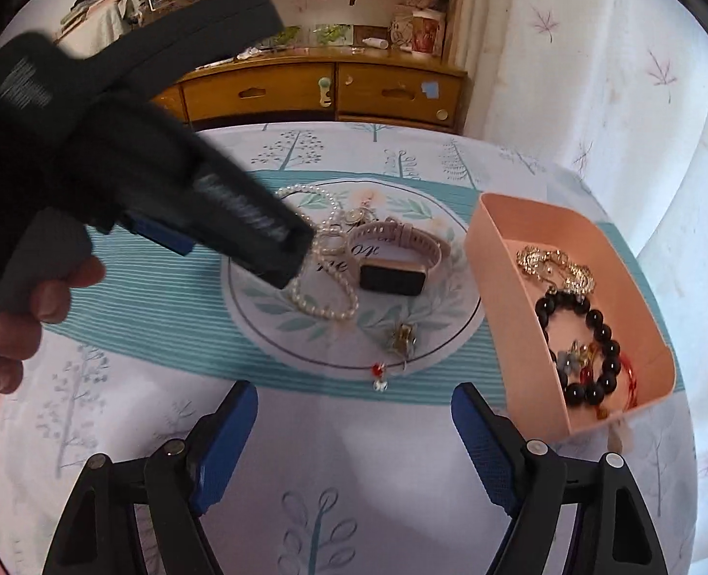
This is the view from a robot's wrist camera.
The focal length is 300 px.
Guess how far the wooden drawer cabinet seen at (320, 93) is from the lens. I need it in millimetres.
The distance between the lens and the wooden drawer cabinet seen at (320, 93) is 754 millimetres.

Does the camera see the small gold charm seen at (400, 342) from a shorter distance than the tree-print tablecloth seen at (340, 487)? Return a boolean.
false

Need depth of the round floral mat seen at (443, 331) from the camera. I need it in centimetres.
Along the camera's viewing axis, the round floral mat seen at (443, 331) is 18.2 centimetres out.

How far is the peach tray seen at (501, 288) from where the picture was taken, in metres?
The camera sees the peach tray seen at (501, 288) at a depth of 0.172 metres.

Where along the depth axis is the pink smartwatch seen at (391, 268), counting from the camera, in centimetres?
Relative to the camera, the pink smartwatch seen at (391, 268) sits at a depth of 18.2 centimetres.

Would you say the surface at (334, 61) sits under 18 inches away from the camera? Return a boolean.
false

